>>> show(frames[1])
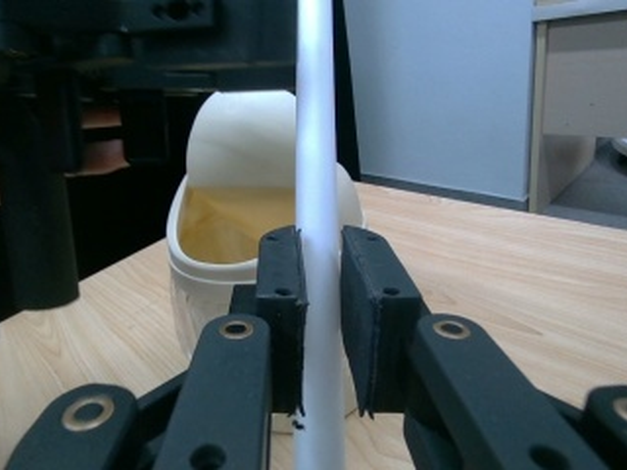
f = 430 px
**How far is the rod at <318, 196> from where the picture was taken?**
95 mm or so.

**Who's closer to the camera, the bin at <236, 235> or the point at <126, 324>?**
The bin at <236, 235> is closest.

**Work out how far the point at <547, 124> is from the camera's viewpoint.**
About 1455 mm from the camera.

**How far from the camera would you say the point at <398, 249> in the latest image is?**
It's about 489 mm away.

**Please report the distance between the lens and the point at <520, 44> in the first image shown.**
Somewhere near 1379 mm.

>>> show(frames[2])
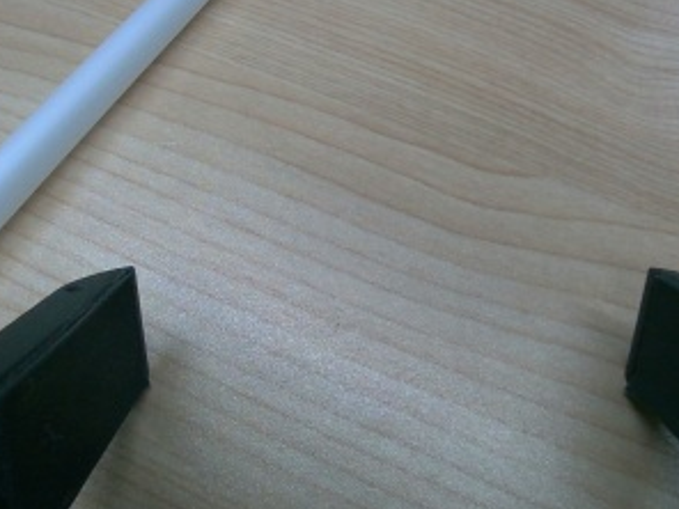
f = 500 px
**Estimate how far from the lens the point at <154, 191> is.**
The depth is 116 mm.

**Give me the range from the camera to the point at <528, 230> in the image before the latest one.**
It's 477 mm away.

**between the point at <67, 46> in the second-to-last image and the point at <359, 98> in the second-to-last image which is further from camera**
The point at <359, 98> in the second-to-last image is the farther one.

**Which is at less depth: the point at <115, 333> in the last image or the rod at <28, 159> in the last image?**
Pretty sure it's the point at <115, 333> in the last image.

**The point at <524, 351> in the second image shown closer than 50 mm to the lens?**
no

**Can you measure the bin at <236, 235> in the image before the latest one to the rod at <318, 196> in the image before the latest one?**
~241 mm

